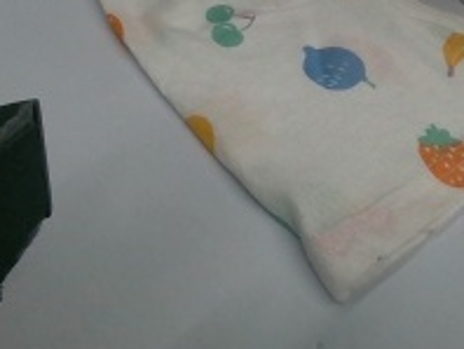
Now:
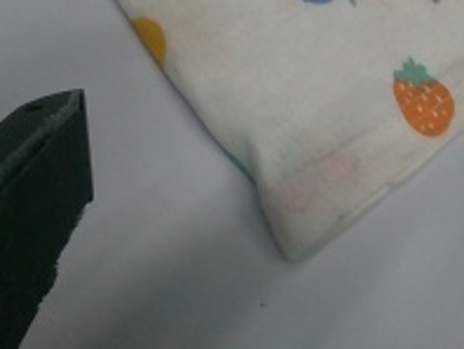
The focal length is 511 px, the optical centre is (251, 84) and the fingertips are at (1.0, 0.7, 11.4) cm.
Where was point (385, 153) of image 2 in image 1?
[417, 204]
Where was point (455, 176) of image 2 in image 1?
out of view
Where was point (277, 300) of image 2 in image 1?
[334, 340]
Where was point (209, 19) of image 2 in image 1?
[249, 111]
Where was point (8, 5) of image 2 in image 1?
[88, 118]
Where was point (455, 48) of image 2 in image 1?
out of view
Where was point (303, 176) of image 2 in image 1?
[341, 227]
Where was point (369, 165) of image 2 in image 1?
[402, 215]
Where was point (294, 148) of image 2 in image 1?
[331, 206]
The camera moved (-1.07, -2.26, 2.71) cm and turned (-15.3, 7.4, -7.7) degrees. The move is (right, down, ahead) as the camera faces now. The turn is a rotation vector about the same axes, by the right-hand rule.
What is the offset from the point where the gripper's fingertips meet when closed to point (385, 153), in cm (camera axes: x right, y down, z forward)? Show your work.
Match in image 1: (417, 204)
Lens distortion: small
Corrected for the turn = (417, 204) rotated by (15.3, -7.4, 7.7) degrees = (335, 80)
Disparity in y = 80 - 153 = -73 px
Pixels from centre = 80 - 84 = -4 px
Depth = (focal length * move down - pixels from centre * move ahead) / disparity = (511 * (-2.26) - (-4) * 2.71) / (-73) = (-1154.86 - (-10.84)) / (-73) = -1144.02 / (-73) = 15.7 cm
Right of the camera = (x - centre x) * depth / focal length = (385 - 251) * 15.7 / 511 = 4.1 cm
Down from the camera = (y - centre y) * depth / focal length = (153 - 84) * 15.7 / 511 = 2.1 cm
From the fingertips = (right, down, depth) - fingertips = (4.1, 2.1, 15.7) - (1.0, 0.7, 11.4) = (3.1, 1.4, 4.3) cm
Would the fingertips close on that exact spot? no
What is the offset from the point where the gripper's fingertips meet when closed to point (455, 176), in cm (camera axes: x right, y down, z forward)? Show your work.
Match in image 1: out of view, so can't triangulate
Depth by eye: about 16.7 cm
Right of the camera = (x - centre x) * depth / focal length = (455 - 251) * 16.7 / 511 = 6.7 cm
Down from the camera = (y - centre y) * depth / focal length = (176 - 84) * 16.7 / 511 = 3.0 cm
From the fingertips = (right, down, depth) - fingertips = (6.7, 3.0, 16.7) - (1.0, 0.7, 11.4) = (5.7, 2.3, 5.3) cm
Would the fingertips close on that exact spot? no
